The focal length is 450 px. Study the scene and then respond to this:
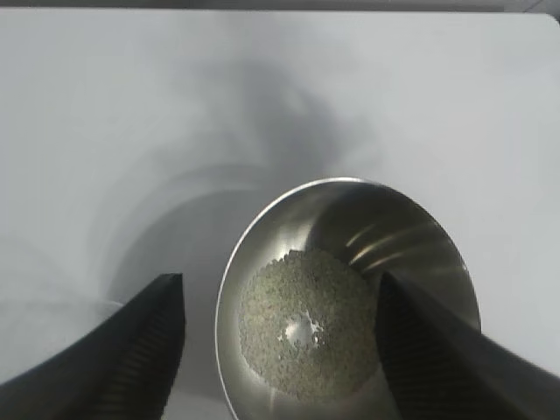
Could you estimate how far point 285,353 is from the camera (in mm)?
390

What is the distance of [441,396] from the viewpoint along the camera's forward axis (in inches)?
3.20

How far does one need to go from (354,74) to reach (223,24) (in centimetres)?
15.0

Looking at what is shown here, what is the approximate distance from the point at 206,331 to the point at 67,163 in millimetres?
176

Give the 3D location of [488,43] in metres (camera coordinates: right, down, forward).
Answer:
(0.262, -0.200, 0.587)

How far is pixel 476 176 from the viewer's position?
0.52m

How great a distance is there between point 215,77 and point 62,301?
0.772ft

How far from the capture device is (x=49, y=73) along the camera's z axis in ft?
1.24

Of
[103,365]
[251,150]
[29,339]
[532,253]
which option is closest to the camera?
[103,365]

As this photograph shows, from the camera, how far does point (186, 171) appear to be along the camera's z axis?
0.40 meters

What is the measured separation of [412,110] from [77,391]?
0.50 meters

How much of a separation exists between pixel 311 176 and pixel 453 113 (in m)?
0.21

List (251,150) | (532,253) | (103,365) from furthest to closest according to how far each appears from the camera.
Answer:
(532,253)
(251,150)
(103,365)

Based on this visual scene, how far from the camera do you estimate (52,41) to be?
0.39 m

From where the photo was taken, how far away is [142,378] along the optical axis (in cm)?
9.0

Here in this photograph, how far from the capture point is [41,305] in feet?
1.09

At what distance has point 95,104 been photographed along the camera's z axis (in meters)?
0.38

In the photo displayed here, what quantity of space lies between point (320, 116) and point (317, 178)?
0.223 ft

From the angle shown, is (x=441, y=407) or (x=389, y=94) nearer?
(x=441, y=407)

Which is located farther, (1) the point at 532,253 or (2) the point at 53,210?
(1) the point at 532,253

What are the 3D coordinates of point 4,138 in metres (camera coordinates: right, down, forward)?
(-0.217, -0.046, 0.352)

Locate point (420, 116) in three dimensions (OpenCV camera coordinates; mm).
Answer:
(153, -93, 516)

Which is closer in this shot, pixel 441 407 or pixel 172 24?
pixel 441 407
